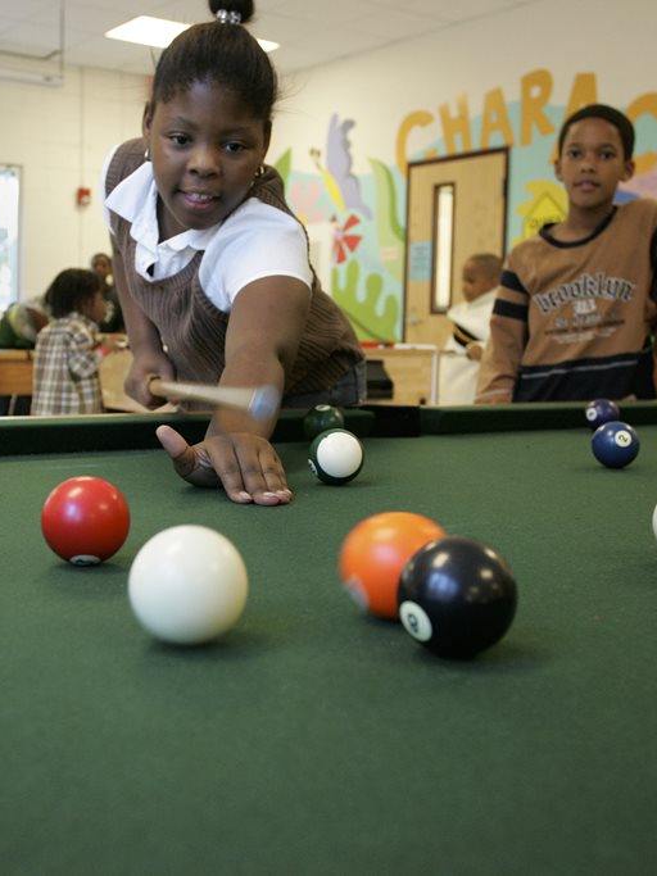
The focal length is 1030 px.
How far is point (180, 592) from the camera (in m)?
0.90
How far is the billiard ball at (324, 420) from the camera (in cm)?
232.6
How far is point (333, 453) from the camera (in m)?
1.80
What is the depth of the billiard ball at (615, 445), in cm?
208.4
